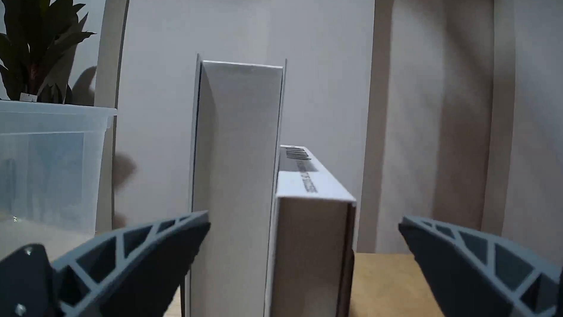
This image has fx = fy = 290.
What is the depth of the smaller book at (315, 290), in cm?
12.2
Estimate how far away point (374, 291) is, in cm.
38.7
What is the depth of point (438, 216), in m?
1.587
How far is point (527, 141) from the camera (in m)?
1.403
